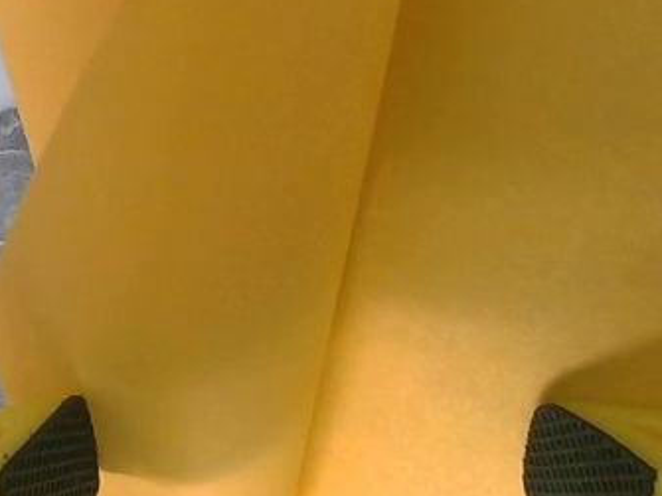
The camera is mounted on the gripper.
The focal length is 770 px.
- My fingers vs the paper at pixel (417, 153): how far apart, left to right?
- right 0.010 meters
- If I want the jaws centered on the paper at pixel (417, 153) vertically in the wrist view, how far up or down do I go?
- up 0.034 meters
